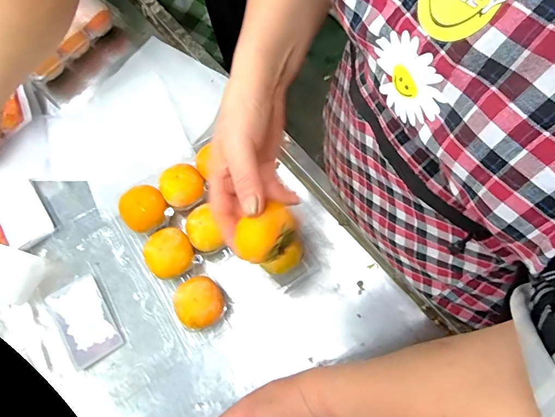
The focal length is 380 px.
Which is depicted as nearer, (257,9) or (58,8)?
(257,9)

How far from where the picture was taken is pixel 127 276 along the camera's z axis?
1.570 ft

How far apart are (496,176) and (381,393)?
196 millimetres

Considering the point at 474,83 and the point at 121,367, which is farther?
the point at 121,367

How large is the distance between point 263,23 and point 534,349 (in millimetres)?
295

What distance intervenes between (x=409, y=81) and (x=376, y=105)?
10.7cm

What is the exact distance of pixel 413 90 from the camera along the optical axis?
7.65 inches

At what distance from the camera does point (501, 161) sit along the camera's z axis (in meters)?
0.162

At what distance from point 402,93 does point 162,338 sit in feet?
1.236

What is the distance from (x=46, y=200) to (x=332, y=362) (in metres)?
0.441

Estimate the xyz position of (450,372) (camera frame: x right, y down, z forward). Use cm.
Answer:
(11.2, 10.7, 25.0)

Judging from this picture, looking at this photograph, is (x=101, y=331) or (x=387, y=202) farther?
(x=101, y=331)

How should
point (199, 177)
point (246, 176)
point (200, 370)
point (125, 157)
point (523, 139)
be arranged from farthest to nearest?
1. point (125, 157)
2. point (199, 177)
3. point (200, 370)
4. point (246, 176)
5. point (523, 139)

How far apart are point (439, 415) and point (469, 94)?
0.654 feet

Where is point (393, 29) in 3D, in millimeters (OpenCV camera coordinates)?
(56, -86, 186)

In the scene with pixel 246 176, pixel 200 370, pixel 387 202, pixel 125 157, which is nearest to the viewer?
pixel 246 176

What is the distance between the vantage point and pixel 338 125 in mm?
376

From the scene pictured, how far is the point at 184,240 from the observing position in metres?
0.442

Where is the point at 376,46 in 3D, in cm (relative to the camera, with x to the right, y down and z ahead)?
(5.3, -8.6, 20.4)

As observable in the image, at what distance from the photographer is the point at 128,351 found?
44.5cm

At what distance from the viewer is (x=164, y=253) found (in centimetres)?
43.2

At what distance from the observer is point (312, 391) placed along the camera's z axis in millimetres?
353

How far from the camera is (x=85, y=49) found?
1.980ft
